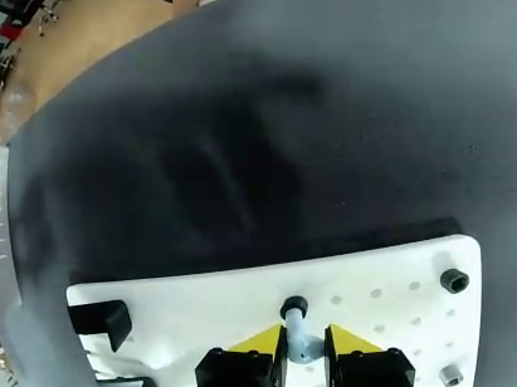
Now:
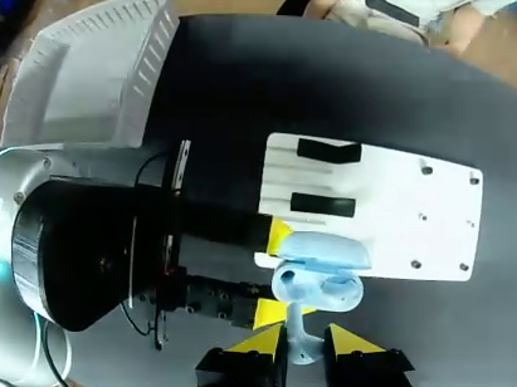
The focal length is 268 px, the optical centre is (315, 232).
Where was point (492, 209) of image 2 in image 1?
[513, 301]
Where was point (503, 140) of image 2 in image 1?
out of view
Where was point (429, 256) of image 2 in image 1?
out of view
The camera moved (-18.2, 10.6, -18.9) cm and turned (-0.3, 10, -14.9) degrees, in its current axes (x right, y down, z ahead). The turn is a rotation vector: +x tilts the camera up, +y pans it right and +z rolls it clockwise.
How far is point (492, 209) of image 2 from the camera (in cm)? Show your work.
In image 1: (513, 301)
Lens distortion: too large to triangulate
Estimated depth ≈ 33.7 cm
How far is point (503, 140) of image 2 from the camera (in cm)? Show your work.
In image 1: out of view, so can't triangulate
Estimated depth ≈ 33.0 cm
